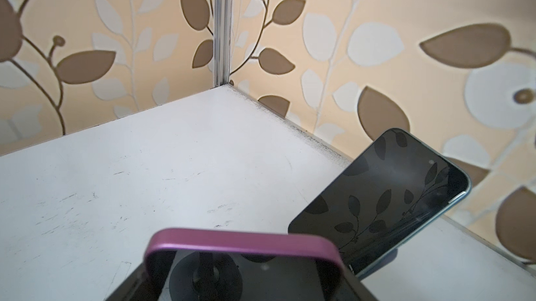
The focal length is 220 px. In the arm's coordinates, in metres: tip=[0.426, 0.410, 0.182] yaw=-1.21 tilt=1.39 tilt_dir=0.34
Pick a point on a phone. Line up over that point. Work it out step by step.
Phone: pixel (378, 198)
Where the gripper would land: (239, 269)
Error right in the image ≈ 0.124 m
Error up in the image ≈ 0.078 m
Image right, in the arm's axes = (cos(yaw), sin(yaw)) = (cos(-1.21), sin(-1.21)) = (0.353, -0.936)
Image up, in the arm's axes = (-sin(yaw), cos(yaw)) = (0.936, 0.353)
Move = error right × image right + error up × image up = 0.124 × (0.353, -0.936) + 0.078 × (0.936, 0.353) = (0.117, -0.089) m
Goal = tip + move = (0.426, 0.410) + (0.117, -0.089) = (0.543, 0.321) m
Distance to move = √(0.117² + (-0.089)²) = 0.147 m
Already lined up (within 0.02 m)? 0.147 ≥ 0.02, so no
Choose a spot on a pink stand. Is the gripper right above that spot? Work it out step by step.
Pink stand: pixel (243, 238)
Where the gripper would land: (239, 269)
Error right in the image ≈ -0.001 m
Error up in the image ≈ -0.004 m
Image right, in the arm's axes = (cos(yaw), sin(yaw)) = (cos(-1.21), sin(-1.21)) = (0.353, -0.936)
Image up, in the arm's axes = (-sin(yaw), cos(yaw)) = (0.936, 0.353)
Move = error right × image right + error up × image up = -0.001 × (0.353, -0.936) + (-0.004) × (0.936, 0.353) = (-0.004, 0.000) m
Goal = tip + move = (0.426, 0.410) + (-0.004, 0.000) = (0.422, 0.410) m
Distance to move = √((-0.004)² + 0.000²) = 0.004 m
Lined up (within 0.02 m)? 0.004 < 0.02, so yes
